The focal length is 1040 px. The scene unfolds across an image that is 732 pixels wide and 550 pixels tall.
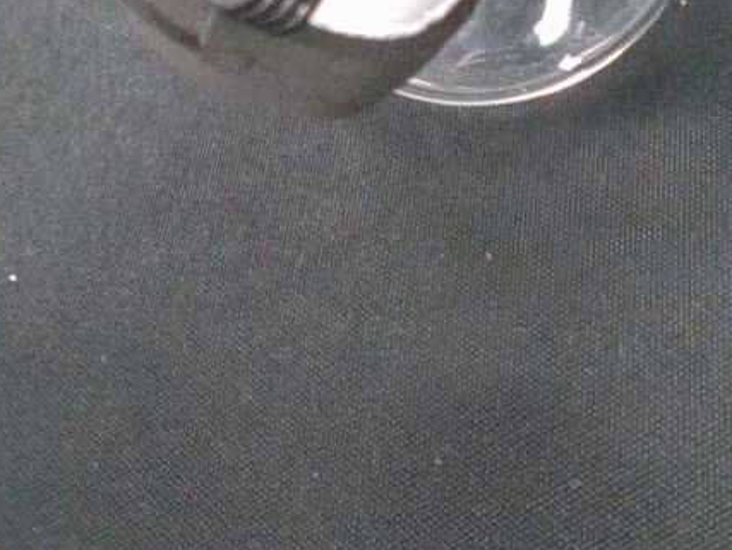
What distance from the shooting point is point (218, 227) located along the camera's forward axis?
0.17 meters

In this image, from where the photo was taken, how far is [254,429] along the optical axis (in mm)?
150

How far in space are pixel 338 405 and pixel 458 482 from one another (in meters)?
0.02

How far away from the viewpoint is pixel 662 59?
164 millimetres

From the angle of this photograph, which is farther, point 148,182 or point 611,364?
point 148,182

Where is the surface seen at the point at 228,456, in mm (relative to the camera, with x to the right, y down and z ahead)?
(-19, 26, 149)

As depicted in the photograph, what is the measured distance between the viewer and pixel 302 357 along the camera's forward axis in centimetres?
15.3

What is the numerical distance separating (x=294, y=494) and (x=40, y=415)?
0.04 m

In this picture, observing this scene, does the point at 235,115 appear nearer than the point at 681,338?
No

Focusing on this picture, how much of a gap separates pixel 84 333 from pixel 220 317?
2.1 cm

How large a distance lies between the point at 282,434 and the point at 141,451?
2.1 cm

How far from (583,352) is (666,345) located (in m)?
0.01

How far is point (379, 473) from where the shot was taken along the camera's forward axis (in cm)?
14.3

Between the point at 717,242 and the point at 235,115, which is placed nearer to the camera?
the point at 717,242

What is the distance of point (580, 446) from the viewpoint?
14.0cm

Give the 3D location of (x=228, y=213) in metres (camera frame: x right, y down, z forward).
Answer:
(-0.022, -0.010, 0.166)

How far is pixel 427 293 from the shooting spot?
0.504 ft

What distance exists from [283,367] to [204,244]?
25 millimetres

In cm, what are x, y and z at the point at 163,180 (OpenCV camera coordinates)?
(-3.3, -1.5, 17.2)

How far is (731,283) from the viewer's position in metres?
0.15

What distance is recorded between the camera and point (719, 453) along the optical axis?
0.14 m
